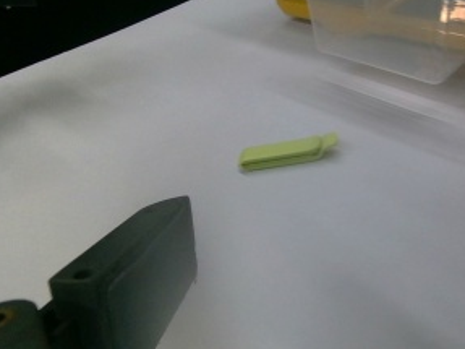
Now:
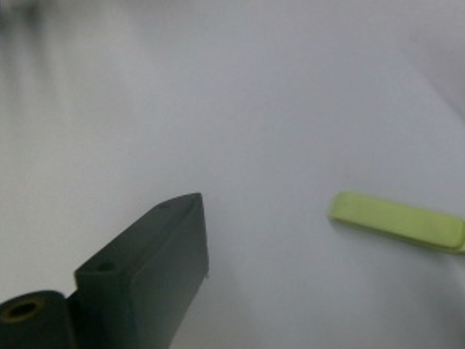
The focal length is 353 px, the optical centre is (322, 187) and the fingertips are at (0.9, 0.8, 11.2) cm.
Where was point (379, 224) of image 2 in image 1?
[271, 154]
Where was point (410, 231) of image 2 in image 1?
[289, 151]
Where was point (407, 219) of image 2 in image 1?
[287, 147]
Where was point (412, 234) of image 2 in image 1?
[290, 152]
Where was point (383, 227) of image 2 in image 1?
[274, 155]
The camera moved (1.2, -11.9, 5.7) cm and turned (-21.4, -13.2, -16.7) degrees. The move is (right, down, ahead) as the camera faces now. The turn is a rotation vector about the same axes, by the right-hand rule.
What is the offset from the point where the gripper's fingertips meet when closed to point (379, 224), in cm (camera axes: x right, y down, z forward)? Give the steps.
In image 1: (271, 154)
Lens distortion: small
Without the rotation = (271, 154) rotated by (21.4, 13.2, 16.7) degrees = (385, 8)
Disparity in y = 8 − 224 = -216 px
Pixels from centre = 8 − 187 = -179 px
Depth = (focal length × move down − pixels from centre × move ahead) / disparity = (353 × (-11.9) − (-179) × 5.7) / (-216) = (-4200.7 − (-1020.3)) / (-216) = -3180.4 / (-216) = 14.7 cm
Right of the camera = (x − centre x) × depth / focal length = (379 − 322) × 14.7 / 353 = 2.4 cm
Down from the camera = (y − centre y) × depth / focal length = (224 − 187) × 14.7 / 353 = 1.5 cm
From the fingertips = (right, down, depth) − fingertips = (2.4, 1.5, 14.7) − (0.9, 0.8, 11.2) = (1.5, 0.7, 3.5) cm
Between the fingers? no
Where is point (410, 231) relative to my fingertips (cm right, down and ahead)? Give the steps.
In image 1: (289, 151)
Lens distortion: small
Without the rotation = (289, 151) rotated by (21.4, 13.2, 16.7) degrees = (406, 9)
Disparity in y = 9 − 231 = -222 px
Pixels from centre = 9 − 187 = -178 px
Depth = (focal length × move down − pixels from centre × move ahead) / disparity = (353 × (-11.9) − (-178) × 5.7) / (-222) = (-4200.7 − (-1014.6)) / (-222) = -3186.1 / (-222) = 14.4 cm
Right of the camera = (x − centre x) × depth / focal length = (410 − 322) × 14.4 / 353 = 3.6 cm
Down from the camera = (y − centre y) × depth / focal length = (231 − 187) × 14.4 / 353 = 1.8 cm
From the fingertips = (right, down, depth) − fingertips = (3.6, 1.8, 14.4) − (0.9, 0.8, 11.2) = (2.7, 1.0, 3.2) cm
Between the fingers? no
